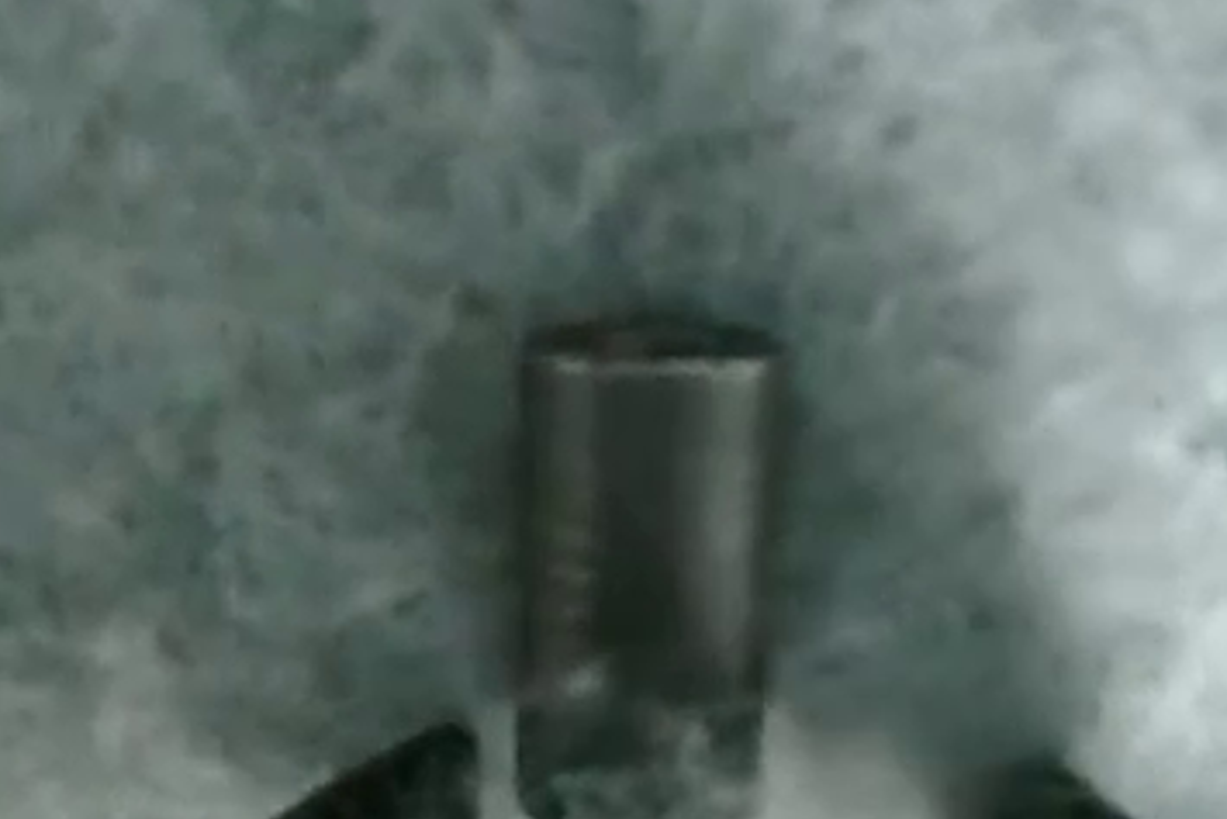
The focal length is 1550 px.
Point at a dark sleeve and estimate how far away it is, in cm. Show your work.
Pixel: (644, 565)
Edge pixels: (515, 574), (770, 585)
Size in pixels = sqrt((770 - 515)**2 + (585 - 574)**2) = 255 px
Actual size ~ 1.8 cm
Depth = focal length * actual size / size in pixels = 1550 * 1.8 / 255 = 10.9 cm
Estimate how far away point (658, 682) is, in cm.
10.6
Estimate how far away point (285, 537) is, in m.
0.12
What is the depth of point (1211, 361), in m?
0.11
